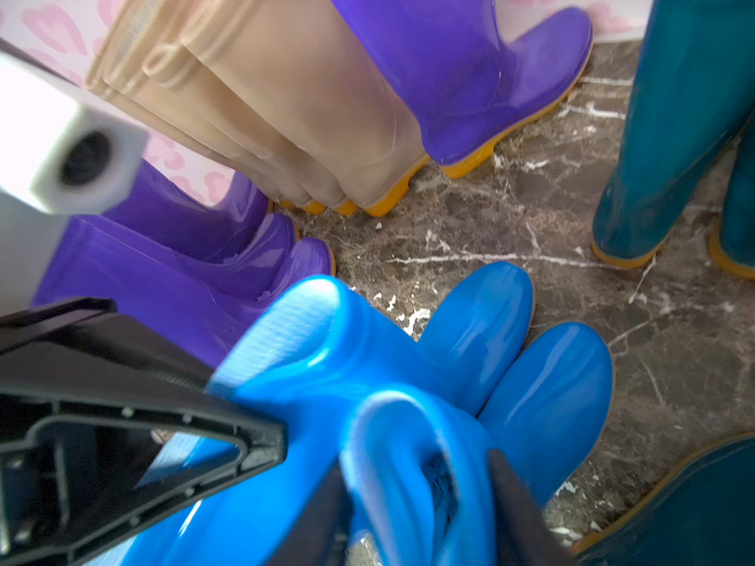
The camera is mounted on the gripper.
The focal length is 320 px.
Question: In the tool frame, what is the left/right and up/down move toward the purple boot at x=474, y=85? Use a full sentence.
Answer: The planar move that aligns the end effector with the purple boot at x=474, y=85 is 2.3 inches right and 4.5 inches up.

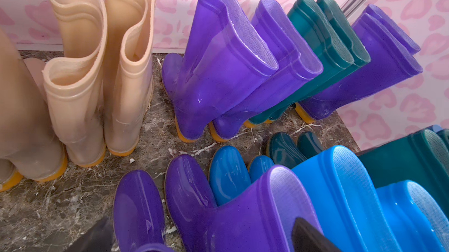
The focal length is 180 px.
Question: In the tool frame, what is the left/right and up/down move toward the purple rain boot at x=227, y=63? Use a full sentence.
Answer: The planar move that aligns the end effector with the purple rain boot at x=227, y=63 is 1.4 inches right and 1.7 inches up.

